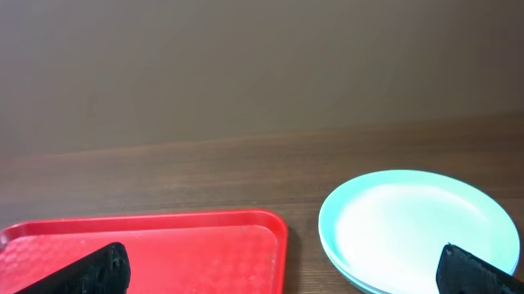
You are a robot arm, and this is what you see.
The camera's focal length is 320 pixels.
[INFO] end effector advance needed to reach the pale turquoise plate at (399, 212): 224 millimeters
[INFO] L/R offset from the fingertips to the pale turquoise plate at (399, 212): 129 millimeters to the right
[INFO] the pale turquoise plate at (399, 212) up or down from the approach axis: down
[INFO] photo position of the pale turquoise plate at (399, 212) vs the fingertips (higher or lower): higher
